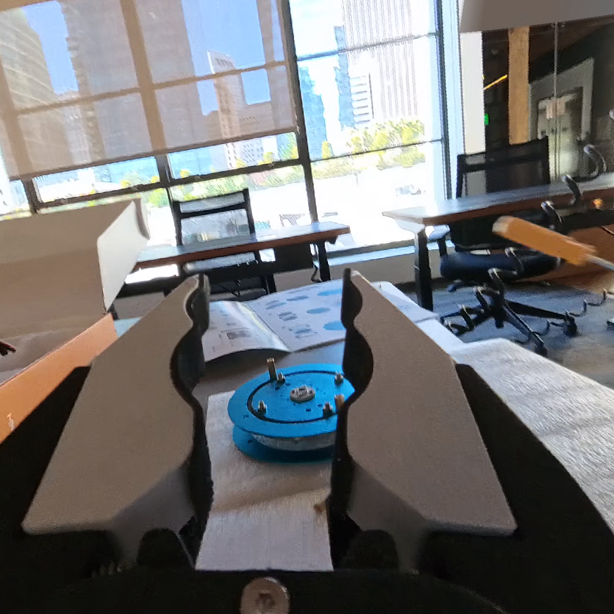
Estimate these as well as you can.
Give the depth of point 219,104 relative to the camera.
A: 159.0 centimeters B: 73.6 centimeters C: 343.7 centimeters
C: 343.7 centimeters

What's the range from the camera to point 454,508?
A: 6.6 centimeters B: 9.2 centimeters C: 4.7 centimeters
A: 6.6 centimeters

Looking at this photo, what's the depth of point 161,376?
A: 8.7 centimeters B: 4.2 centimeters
A: 8.7 centimeters

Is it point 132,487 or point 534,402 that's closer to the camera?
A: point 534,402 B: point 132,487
B: point 132,487

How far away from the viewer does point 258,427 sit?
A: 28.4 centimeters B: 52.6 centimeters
A: 28.4 centimeters

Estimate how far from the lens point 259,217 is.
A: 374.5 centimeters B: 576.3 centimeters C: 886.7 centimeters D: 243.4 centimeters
A: 374.5 centimeters

